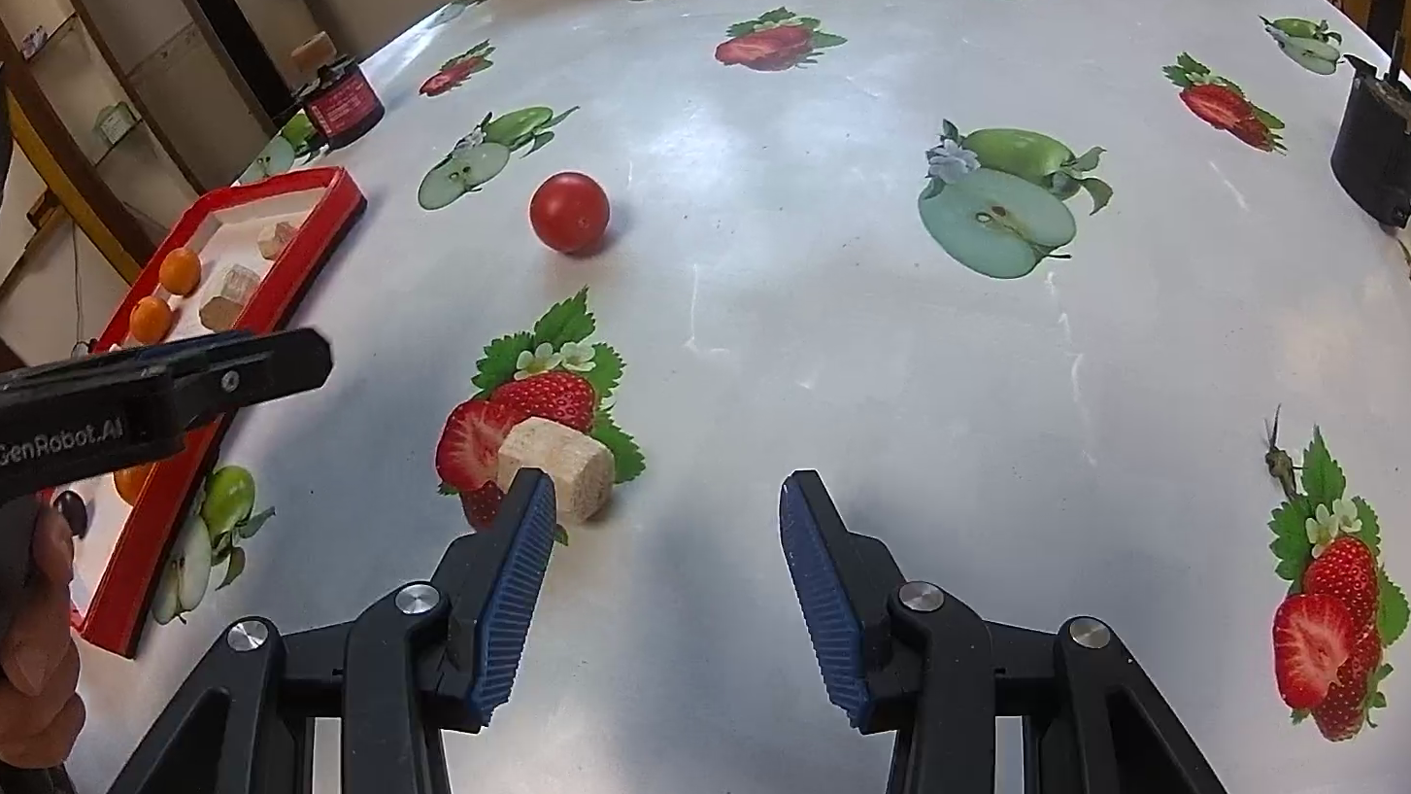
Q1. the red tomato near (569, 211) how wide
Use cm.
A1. around 3 cm

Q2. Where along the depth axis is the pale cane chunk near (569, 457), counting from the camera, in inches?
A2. around 6 in

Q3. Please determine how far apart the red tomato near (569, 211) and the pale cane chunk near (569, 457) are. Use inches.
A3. around 4 in

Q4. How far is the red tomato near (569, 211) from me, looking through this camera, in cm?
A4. around 22 cm

